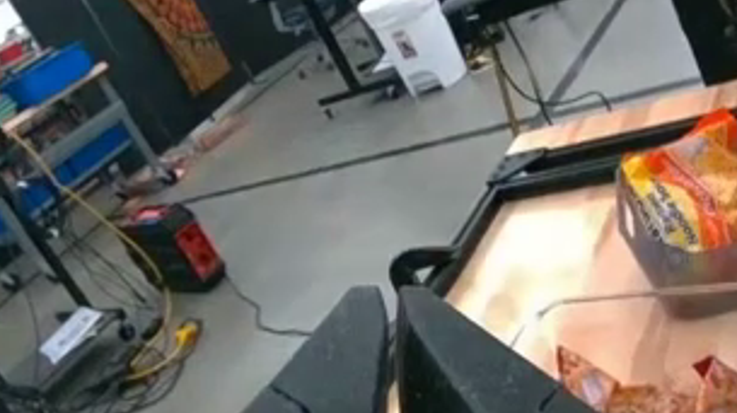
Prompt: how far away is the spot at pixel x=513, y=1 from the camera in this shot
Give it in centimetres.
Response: 122.8 cm.

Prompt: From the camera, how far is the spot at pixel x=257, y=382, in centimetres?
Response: 263.0 cm.

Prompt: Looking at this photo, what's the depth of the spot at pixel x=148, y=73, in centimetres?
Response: 567.6 cm.

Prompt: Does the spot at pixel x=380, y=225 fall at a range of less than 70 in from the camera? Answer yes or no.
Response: No.

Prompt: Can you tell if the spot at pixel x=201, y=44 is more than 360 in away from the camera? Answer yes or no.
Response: No.

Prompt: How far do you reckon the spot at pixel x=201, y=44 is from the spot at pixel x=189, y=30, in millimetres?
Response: 138 mm.

